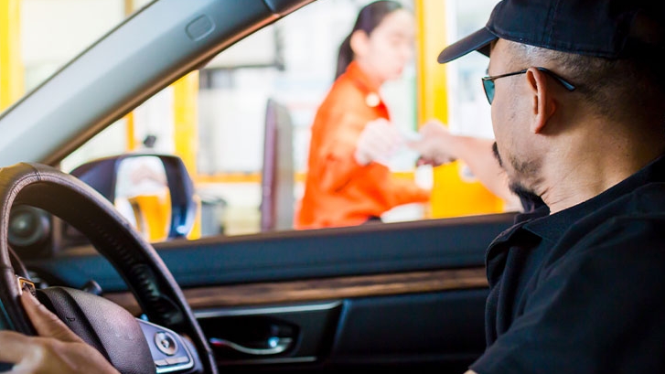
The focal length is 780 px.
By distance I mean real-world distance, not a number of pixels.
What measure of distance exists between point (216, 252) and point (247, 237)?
0.30ft

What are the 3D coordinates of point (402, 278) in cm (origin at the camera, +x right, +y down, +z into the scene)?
(18, 24, 203)

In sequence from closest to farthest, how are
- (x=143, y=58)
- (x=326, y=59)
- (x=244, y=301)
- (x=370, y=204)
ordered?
1. (x=143, y=58)
2. (x=244, y=301)
3. (x=370, y=204)
4. (x=326, y=59)

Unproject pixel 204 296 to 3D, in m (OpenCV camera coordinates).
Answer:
(-0.34, 0.29, 2.06)

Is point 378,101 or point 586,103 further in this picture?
point 378,101

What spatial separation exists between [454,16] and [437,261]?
229 centimetres

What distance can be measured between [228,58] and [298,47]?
0.41m

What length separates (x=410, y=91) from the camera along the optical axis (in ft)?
13.6

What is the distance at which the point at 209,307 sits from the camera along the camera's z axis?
2.03m

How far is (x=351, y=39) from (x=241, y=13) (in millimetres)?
2548

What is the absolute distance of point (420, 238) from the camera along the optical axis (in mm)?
2064

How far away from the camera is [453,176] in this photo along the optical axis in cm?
400

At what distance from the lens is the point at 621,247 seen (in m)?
0.87

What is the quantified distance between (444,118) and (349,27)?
71cm

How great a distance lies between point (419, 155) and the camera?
10.7 feet

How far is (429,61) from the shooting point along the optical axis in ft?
13.5

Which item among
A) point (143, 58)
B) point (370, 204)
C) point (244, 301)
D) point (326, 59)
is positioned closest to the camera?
point (143, 58)

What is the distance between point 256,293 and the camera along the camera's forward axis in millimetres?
2048

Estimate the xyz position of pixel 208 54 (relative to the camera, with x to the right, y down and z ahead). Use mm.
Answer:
(-264, -281, 1656)

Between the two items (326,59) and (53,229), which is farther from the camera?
(326,59)

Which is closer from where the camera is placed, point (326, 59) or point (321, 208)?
point (321, 208)

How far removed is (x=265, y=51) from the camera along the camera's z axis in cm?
449

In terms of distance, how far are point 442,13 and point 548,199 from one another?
3003 mm
